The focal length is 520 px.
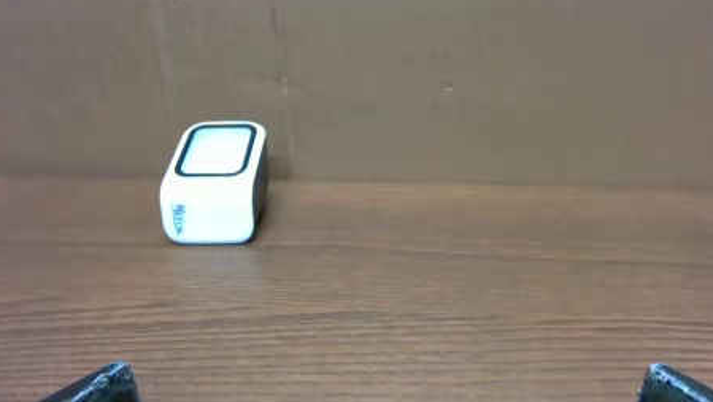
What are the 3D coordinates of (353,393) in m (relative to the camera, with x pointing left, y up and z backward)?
(0.002, -0.124, -0.331)

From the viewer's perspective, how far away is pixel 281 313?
16.11 inches

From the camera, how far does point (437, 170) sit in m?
0.623

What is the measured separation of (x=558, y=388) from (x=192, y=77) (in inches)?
20.18

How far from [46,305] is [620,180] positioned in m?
0.600

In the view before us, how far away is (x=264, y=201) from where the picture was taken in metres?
0.578

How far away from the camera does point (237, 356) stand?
0.369 m

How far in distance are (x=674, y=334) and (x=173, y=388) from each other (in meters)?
0.354

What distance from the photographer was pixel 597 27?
53.1 centimetres

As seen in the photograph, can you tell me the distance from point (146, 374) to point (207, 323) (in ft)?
0.194

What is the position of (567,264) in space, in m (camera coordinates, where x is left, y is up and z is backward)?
(-0.190, -0.057, -0.452)

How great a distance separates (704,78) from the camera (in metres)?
0.536

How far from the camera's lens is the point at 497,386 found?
12.91 inches

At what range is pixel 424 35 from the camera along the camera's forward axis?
56.1 centimetres

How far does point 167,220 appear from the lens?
0.504 metres

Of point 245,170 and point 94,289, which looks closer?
point 94,289

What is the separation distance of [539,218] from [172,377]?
378mm

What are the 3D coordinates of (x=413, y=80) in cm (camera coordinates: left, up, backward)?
(-6.6, 13.7, -58.3)

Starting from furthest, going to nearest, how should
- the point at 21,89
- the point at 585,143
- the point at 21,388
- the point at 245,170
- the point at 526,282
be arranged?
the point at 21,89 → the point at 585,143 → the point at 245,170 → the point at 526,282 → the point at 21,388

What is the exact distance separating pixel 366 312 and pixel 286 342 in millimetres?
66

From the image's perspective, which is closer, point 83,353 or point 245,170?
point 83,353

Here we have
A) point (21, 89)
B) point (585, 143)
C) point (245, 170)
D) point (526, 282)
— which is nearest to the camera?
point (526, 282)

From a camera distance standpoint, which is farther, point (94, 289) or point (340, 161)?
point (340, 161)
